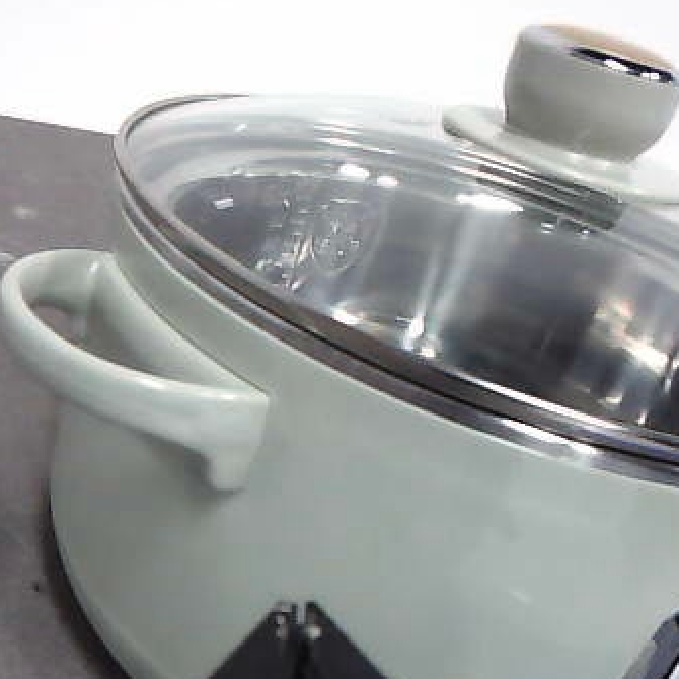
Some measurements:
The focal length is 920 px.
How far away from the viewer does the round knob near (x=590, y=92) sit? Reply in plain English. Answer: I'd say 0.230 m.
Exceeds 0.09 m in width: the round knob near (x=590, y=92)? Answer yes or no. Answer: no
